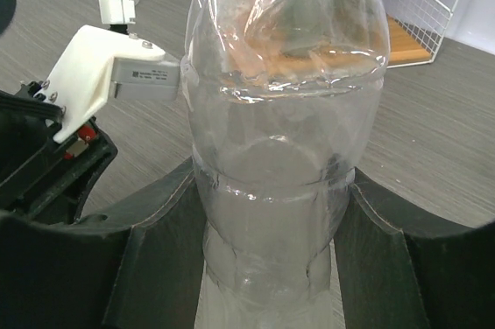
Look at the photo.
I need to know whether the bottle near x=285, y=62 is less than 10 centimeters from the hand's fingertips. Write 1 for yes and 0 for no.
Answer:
1
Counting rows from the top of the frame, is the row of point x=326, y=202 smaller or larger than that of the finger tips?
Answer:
larger
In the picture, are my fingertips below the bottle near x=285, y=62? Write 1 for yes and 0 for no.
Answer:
1
